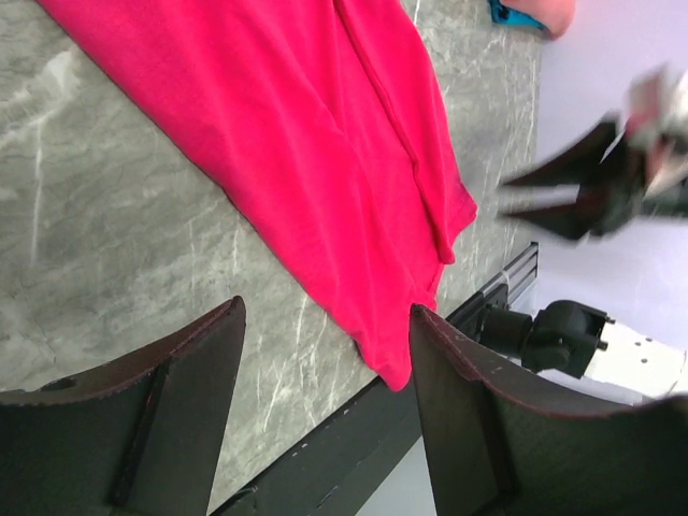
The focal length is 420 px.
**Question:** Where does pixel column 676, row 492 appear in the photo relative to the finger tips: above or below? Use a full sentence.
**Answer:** Pixel column 676, row 492 appears below the finger tips in the photo.

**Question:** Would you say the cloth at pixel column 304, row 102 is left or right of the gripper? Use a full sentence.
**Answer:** Horizontally, the cloth at pixel column 304, row 102 is offset from the gripper to the left.

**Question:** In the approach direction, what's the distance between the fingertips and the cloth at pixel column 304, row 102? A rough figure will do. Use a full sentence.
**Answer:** The fingertips would come level with the cloth at pixel column 304, row 102 after a forward move of 164 mm.

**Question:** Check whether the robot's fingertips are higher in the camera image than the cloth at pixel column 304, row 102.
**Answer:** No.

